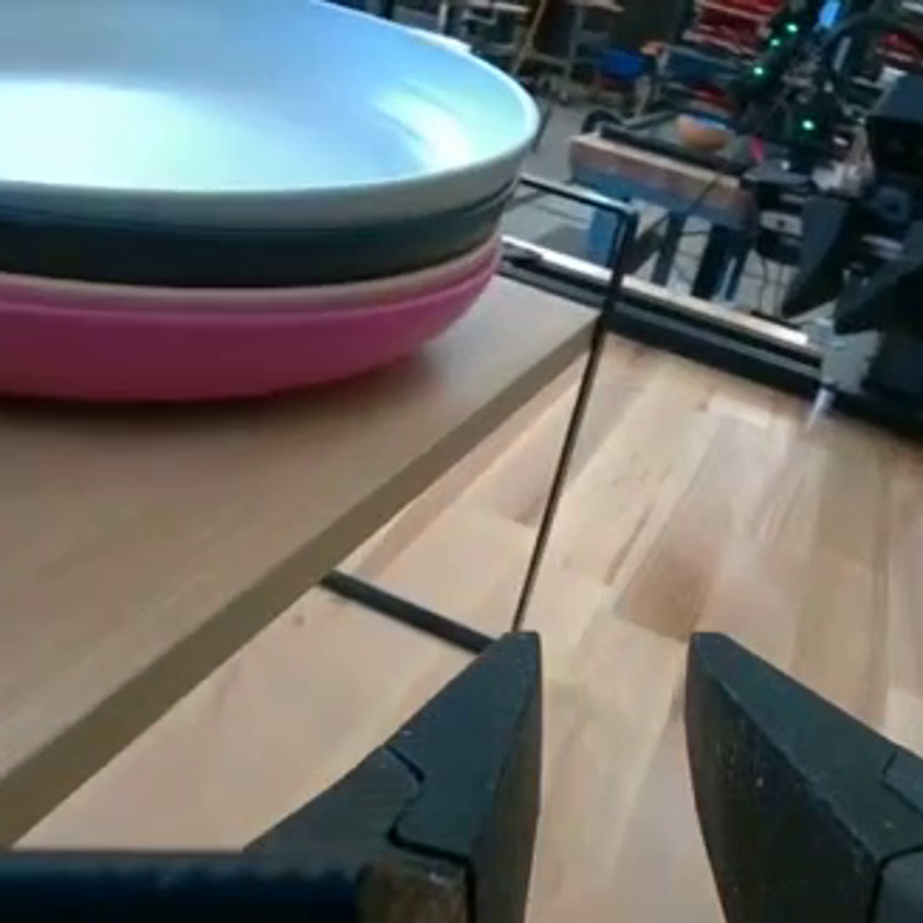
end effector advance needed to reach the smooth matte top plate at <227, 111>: 18.1 centimetres
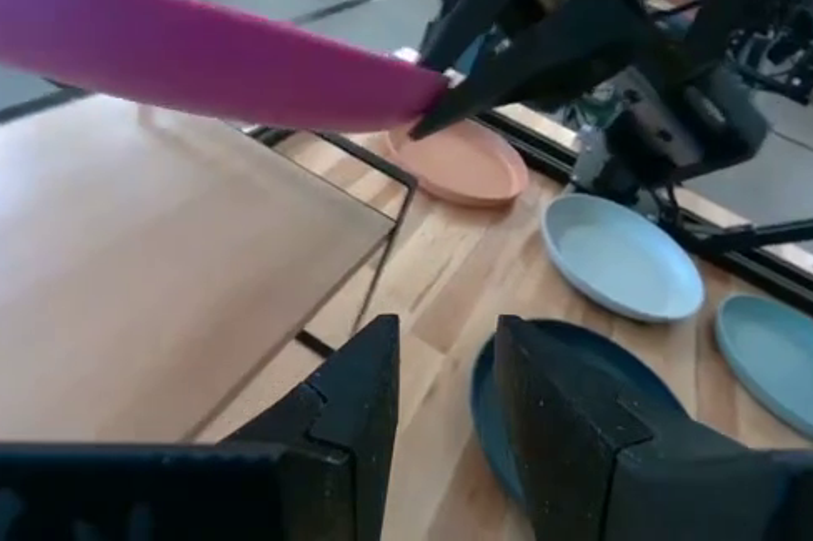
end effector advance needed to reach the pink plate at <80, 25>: 0.9 centimetres
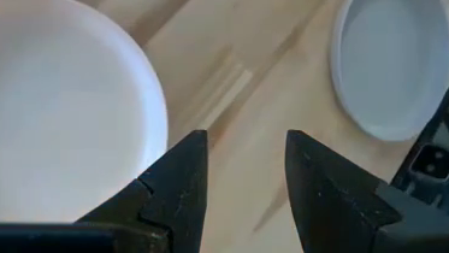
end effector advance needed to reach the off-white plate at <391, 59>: 32.2 centimetres
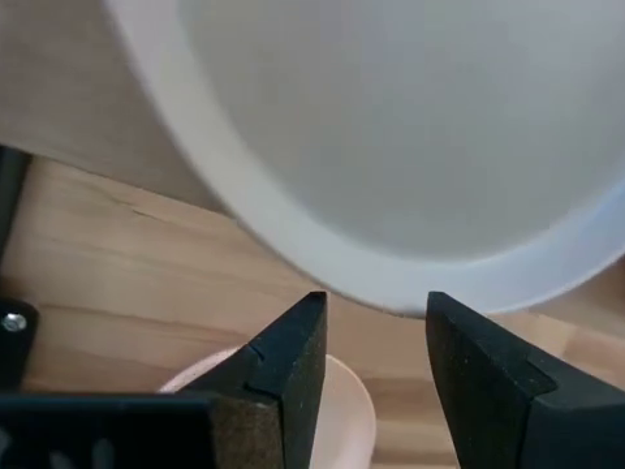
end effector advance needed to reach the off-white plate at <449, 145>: 3.9 centimetres
